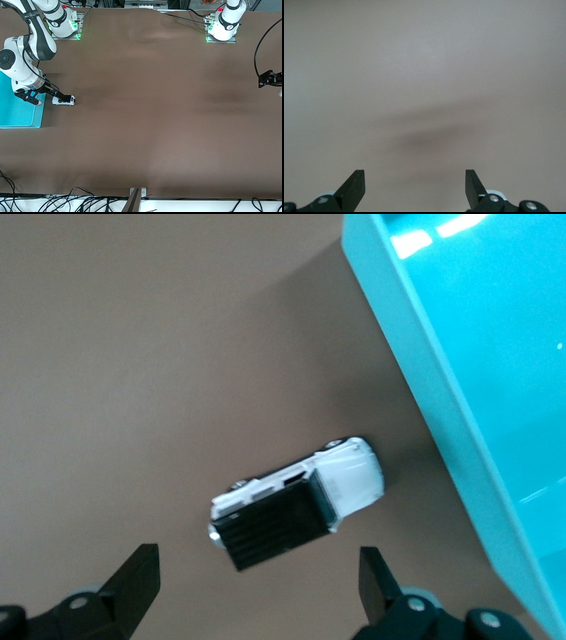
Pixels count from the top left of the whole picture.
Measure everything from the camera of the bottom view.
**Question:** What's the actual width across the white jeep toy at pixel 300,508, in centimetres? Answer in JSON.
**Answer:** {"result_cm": 5.6}

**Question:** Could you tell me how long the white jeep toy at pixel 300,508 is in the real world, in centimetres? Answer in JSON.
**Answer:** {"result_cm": 14.2}

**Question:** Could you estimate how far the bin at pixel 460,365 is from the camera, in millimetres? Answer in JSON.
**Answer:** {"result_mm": 253}

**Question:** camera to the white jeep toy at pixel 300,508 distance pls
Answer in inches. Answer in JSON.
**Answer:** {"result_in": 8.9}

